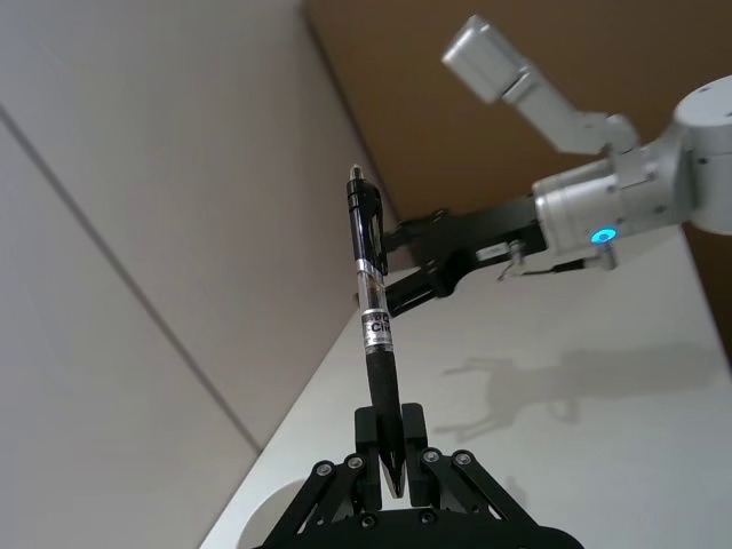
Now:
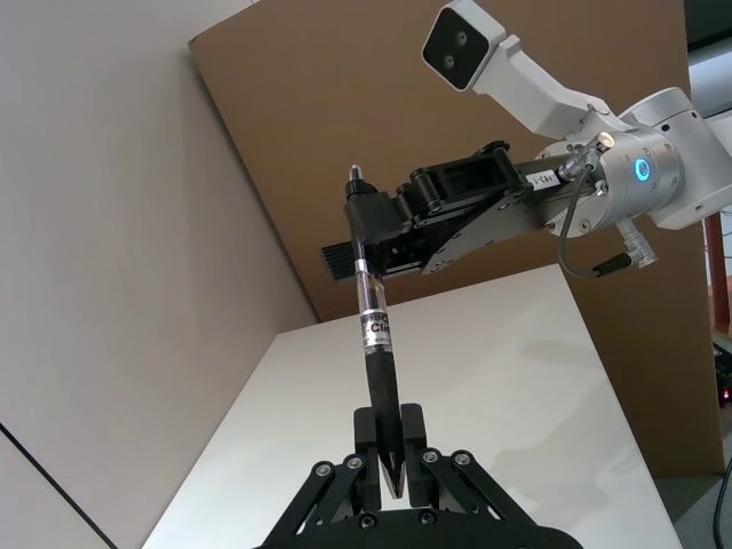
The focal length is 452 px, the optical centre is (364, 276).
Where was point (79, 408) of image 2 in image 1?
[241, 308]
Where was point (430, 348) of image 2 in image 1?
[550, 289]
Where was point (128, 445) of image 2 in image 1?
[276, 343]
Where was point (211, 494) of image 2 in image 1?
[339, 392]
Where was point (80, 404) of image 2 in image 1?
[242, 305]
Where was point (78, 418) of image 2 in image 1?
[241, 315]
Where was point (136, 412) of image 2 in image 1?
[282, 317]
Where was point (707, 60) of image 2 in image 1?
out of view
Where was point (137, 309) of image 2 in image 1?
[285, 231]
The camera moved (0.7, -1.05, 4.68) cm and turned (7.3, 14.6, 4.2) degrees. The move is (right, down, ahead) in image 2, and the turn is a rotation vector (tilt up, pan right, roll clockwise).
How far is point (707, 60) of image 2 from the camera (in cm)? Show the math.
Same point in image 1: out of view, so can't triangulate
Depth by eye ≈ 143.1 cm
